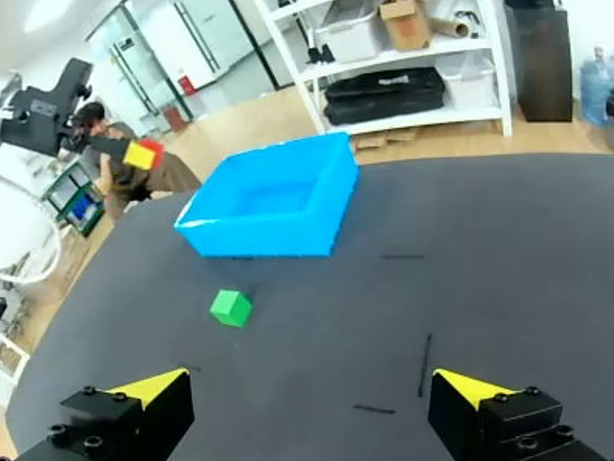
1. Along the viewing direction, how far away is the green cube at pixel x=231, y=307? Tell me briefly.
The z-distance from the camera to the green cube at pixel x=231, y=307 is 35.4 centimeters.
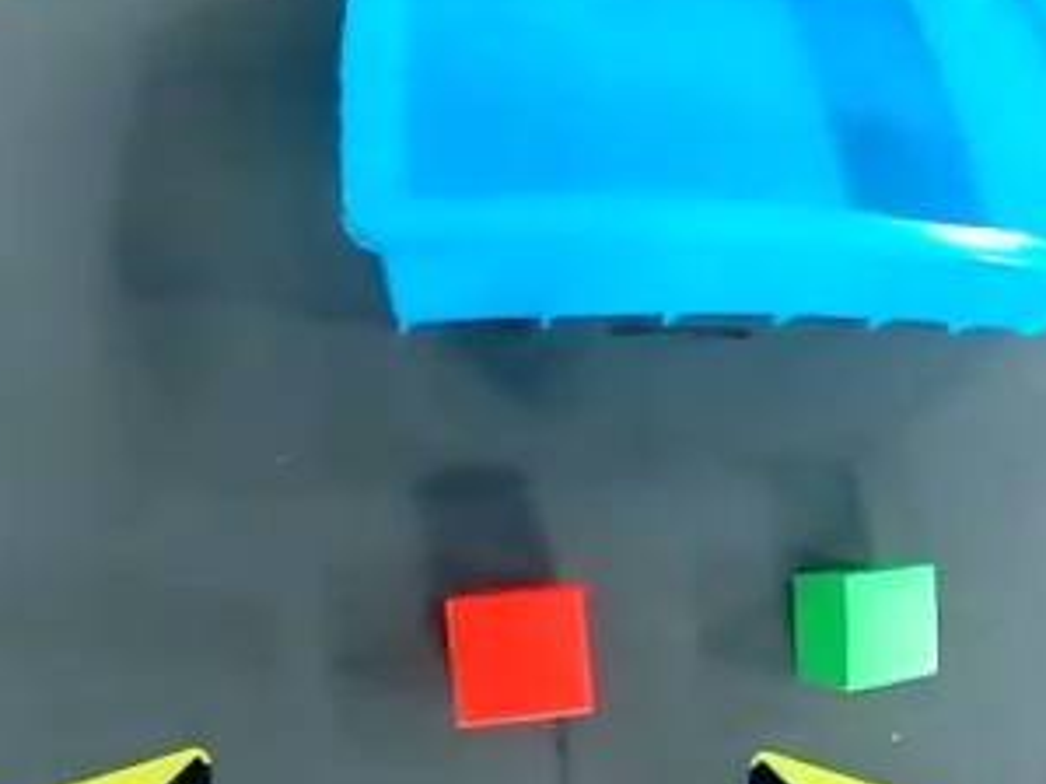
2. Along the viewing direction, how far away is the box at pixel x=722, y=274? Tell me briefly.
The z-distance from the camera to the box at pixel x=722, y=274 is 15.8 centimeters.
